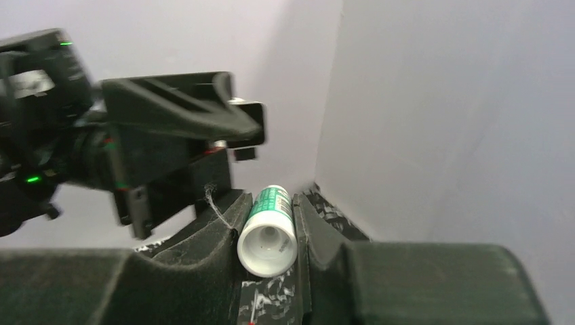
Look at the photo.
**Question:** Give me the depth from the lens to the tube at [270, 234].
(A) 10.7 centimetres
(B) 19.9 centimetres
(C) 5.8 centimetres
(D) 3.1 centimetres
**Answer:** (A)

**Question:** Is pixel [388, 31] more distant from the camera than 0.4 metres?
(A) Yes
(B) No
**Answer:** (A)

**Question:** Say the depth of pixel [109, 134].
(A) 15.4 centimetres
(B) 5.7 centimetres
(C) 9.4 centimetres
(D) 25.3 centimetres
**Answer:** (A)

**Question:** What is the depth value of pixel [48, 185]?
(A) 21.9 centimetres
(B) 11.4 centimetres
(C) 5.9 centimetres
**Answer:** (A)

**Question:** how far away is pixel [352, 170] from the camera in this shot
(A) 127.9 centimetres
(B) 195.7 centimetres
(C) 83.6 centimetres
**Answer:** (C)

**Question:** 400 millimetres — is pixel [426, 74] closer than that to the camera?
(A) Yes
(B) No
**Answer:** (B)

